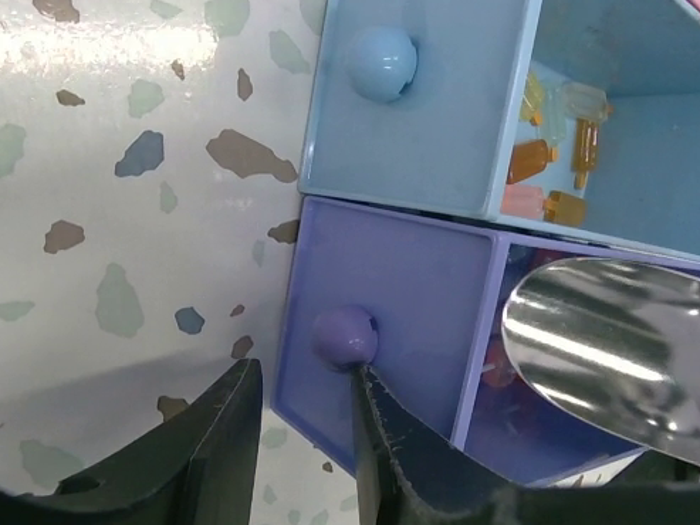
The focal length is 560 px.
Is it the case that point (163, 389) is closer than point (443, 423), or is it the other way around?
point (443, 423)

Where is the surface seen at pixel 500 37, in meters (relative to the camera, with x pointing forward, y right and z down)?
(0.120, 0.032, -0.048)

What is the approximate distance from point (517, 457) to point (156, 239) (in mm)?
129

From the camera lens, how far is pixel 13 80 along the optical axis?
126 millimetres

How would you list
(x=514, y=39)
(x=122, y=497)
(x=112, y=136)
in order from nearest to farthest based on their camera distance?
1. (x=122, y=497)
2. (x=514, y=39)
3. (x=112, y=136)

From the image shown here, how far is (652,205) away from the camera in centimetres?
24.8

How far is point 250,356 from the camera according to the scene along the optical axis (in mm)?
177

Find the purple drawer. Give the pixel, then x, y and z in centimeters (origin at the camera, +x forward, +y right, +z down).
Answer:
(398, 319), at (13.9, 1.2, 1.4)

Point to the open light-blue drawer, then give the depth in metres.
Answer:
(426,121), 0.135 metres

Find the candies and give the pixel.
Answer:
(528,161)

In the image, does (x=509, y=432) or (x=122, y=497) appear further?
(x=509, y=432)

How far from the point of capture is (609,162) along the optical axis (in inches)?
10.35

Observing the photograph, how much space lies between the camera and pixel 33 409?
139 mm

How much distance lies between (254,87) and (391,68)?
0.151 ft

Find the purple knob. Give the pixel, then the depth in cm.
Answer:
(344,336), 14.5 cm

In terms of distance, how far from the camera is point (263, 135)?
0.550ft

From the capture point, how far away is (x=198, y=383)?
167 millimetres

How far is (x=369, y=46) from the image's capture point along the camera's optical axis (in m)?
0.14

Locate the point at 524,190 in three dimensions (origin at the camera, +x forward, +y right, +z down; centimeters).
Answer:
(22.8, 7.1, -2.9)

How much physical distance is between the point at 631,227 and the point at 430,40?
166mm

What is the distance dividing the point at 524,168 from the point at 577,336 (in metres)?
0.08
